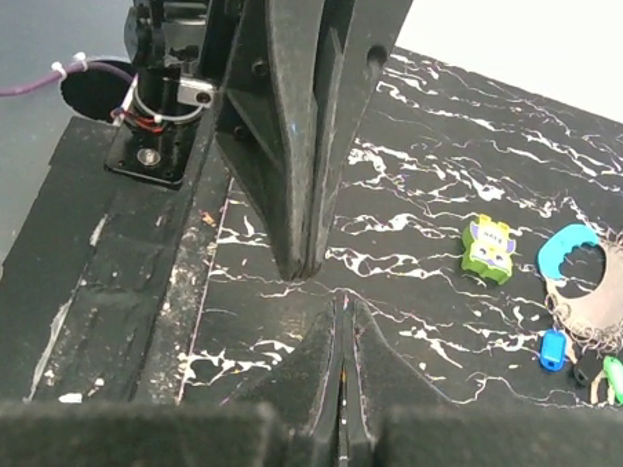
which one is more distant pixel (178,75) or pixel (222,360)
That's pixel (178,75).
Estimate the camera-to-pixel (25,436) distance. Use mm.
33 millimeters or so.
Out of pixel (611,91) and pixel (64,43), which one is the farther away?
It would be pixel (611,91).
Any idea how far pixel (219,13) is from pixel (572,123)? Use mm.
Looks like 708 millimeters.
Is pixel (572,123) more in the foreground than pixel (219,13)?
No
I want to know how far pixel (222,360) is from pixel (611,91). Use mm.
Estimated: 750 millimeters.
